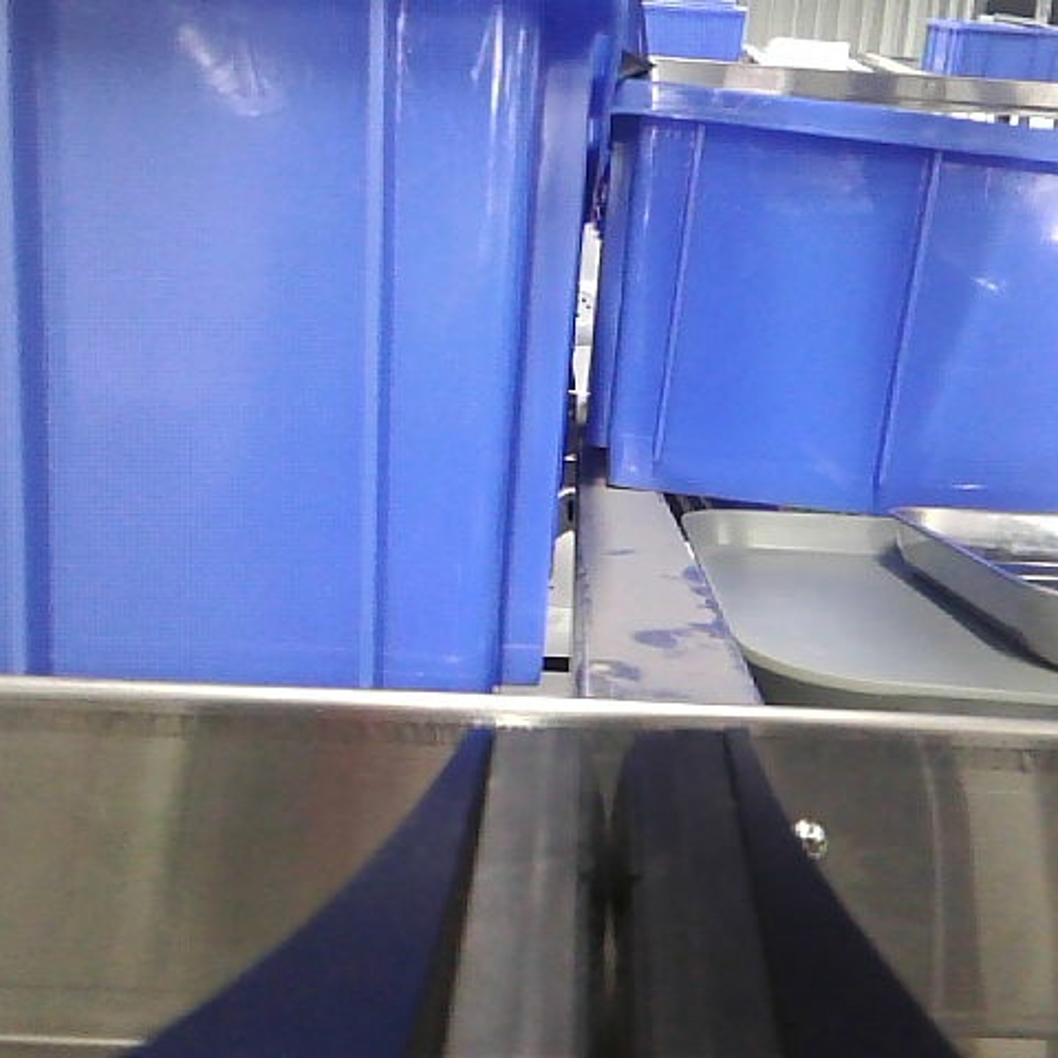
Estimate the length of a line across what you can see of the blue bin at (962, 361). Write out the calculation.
Actual span ~ 16.2 cm
Endpoints: (947, 506), (988, 125)
Apparent span = sqrt((988 - 947)**2 + (506 - 125)**2) = 383 px
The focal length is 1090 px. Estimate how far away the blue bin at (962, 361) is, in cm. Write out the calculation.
Depth = focal length * actual span / apparent span = 1090 * 16.2 / 383 = 46.1 cm
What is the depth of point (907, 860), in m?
0.225
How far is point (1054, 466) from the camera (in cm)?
49.7
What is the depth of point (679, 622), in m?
0.305
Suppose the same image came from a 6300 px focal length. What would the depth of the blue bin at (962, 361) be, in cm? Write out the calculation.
Depth = focal length * actual span / apparent span = 6300 * 16.2 / 383 = 266.5 cm
